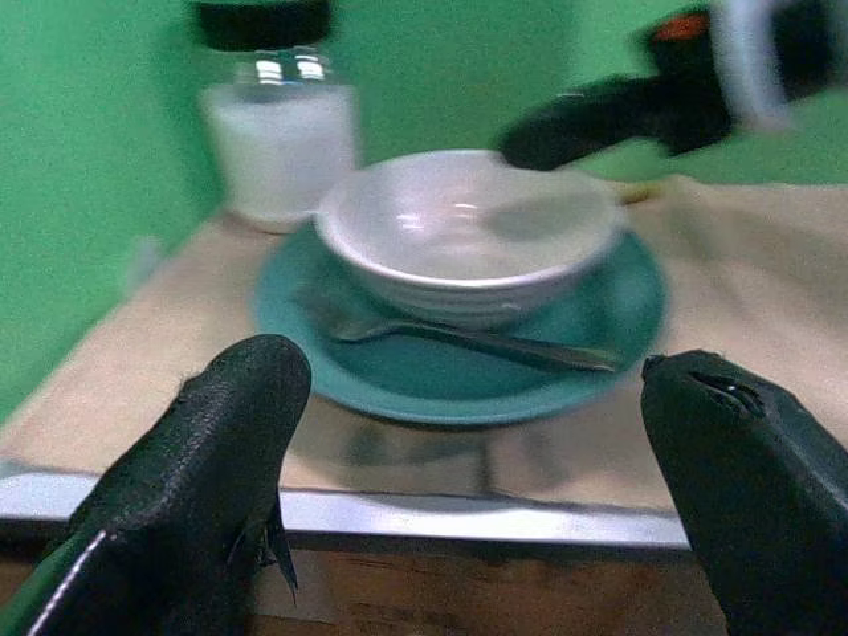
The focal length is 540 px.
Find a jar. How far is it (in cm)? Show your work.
Location: (278, 111)
Edge pixels: (205, 119), (354, 111)
Size in the image = sqrt((354 - 205)^2 + (119 - 111)^2) = 149 px
Actual size: about 10.7 cm
Depth = focal length * actual size / size in the image = 540 * 10.7 / 149 = 38.8 cm
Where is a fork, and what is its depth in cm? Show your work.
Location: (339, 323)
Edge pixels: (306, 311), (594, 370)
Size in the image = sqrt((594 - 306)^2 + (370 - 311)^2) = 294 px
Actual size: about 15.7 cm
Depth = focal length * actual size / size in the image = 540 * 15.7 / 294 = 28.8 cm
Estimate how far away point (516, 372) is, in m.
0.27
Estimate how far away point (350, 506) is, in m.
0.23
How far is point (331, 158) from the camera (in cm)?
40.6
